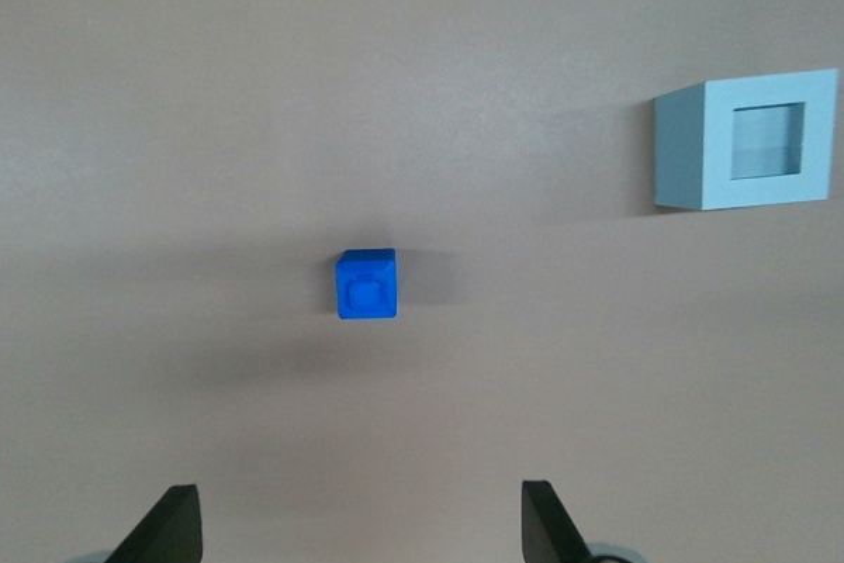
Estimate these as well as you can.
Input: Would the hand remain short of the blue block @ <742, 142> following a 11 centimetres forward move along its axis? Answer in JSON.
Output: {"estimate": true}
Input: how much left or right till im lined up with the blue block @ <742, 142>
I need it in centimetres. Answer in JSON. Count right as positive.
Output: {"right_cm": 26.1}
